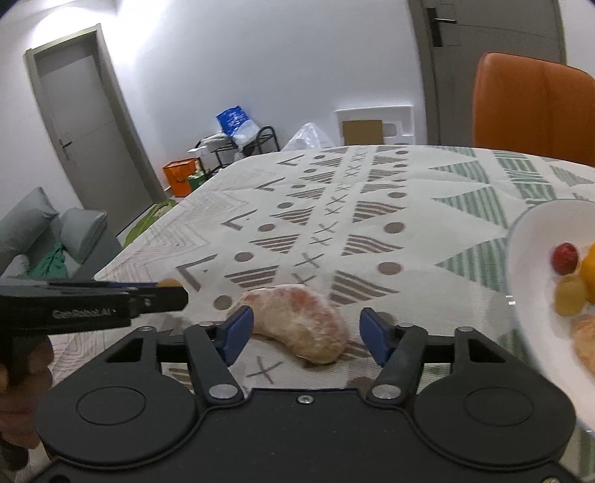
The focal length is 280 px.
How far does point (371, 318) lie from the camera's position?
11.4 cm

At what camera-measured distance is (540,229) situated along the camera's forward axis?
0.497 feet

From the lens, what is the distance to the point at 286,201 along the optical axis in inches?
12.70

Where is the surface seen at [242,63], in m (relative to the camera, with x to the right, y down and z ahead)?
(-0.427, -1.224, 1.540)

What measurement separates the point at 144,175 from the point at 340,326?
285.4cm

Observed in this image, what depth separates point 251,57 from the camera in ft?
4.878

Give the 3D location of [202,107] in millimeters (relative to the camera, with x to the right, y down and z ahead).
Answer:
(-816, -1087, 1895)

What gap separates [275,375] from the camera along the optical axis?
156mm

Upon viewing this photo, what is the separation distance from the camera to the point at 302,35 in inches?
50.79

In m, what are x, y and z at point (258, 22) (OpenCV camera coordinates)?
(-0.300, -1.399, 1.301)

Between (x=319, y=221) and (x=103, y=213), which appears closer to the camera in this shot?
(x=319, y=221)

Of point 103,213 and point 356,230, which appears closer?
point 356,230

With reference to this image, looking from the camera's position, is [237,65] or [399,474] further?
[237,65]

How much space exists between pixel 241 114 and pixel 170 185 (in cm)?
117.8

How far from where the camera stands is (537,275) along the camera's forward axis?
14.0cm

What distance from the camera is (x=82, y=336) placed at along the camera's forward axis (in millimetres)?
214

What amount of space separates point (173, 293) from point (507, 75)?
0.706 meters

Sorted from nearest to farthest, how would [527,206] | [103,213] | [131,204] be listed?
[527,206] → [103,213] → [131,204]

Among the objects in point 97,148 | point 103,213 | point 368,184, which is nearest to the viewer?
point 368,184

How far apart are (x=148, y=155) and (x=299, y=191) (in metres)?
2.650

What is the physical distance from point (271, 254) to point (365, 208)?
99mm

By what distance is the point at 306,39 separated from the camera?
1.300 m

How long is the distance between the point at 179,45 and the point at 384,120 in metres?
1.651
